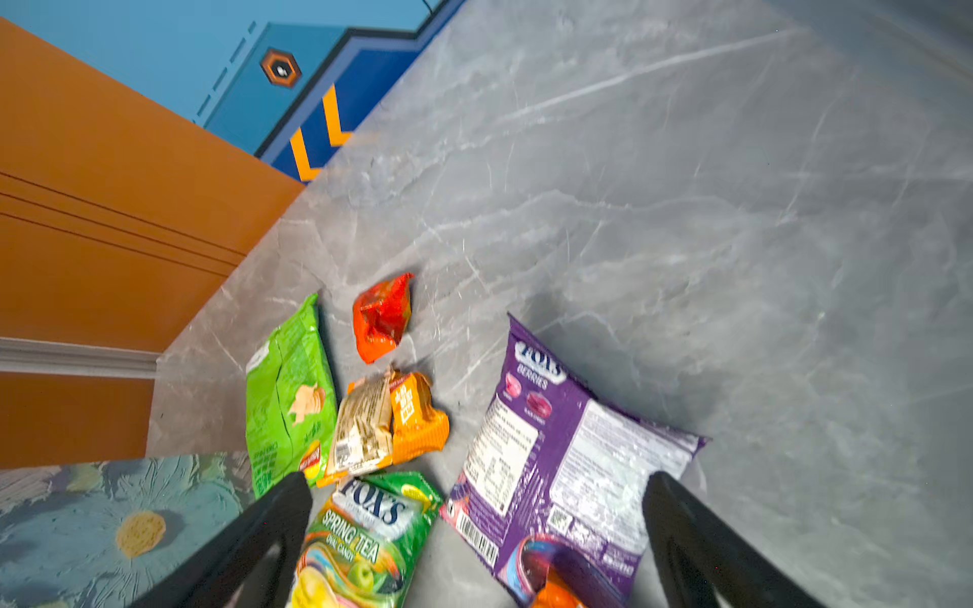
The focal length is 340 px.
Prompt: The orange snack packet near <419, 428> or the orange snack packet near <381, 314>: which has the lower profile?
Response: The orange snack packet near <419, 428> is less tall.

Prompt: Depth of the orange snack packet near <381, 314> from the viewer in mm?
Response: I'd estimate 339 mm.

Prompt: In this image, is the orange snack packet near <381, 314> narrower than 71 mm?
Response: yes

